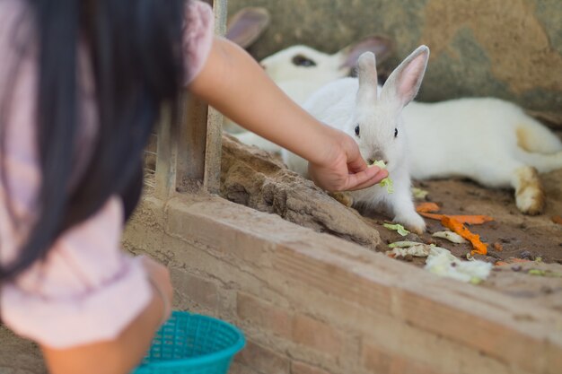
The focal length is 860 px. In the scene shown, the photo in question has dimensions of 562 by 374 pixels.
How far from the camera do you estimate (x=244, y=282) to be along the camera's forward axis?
99.6 inches

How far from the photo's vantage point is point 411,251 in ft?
9.41

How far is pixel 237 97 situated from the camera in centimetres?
198

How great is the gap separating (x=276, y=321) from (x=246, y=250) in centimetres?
22

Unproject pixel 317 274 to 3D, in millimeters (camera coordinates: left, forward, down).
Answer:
(-96, 2271, 232)

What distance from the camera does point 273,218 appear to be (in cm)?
266

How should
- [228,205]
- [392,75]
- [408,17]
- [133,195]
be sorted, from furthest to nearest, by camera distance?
[408,17] → [392,75] → [228,205] → [133,195]

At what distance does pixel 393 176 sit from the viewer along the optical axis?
3.57 metres

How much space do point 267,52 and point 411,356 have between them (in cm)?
405

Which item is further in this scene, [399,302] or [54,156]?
[399,302]

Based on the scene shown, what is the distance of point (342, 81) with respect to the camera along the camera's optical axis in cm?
420

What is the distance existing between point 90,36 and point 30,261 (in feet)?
1.31

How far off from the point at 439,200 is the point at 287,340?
191cm

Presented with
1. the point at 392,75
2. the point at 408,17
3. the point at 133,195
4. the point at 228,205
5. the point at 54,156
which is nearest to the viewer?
the point at 54,156

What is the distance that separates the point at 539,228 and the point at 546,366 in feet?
6.33

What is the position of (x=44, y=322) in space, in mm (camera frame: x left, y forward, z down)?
(428, 1561, 245)

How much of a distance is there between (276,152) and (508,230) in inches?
57.7

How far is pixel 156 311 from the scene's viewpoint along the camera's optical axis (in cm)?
185

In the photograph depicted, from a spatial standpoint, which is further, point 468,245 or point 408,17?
point 408,17

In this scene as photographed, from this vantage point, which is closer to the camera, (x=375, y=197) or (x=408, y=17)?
(x=375, y=197)

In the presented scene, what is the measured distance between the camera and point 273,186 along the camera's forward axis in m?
3.08

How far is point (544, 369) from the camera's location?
1788 millimetres

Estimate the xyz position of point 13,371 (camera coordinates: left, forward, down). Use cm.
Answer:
(79, 256, 55)
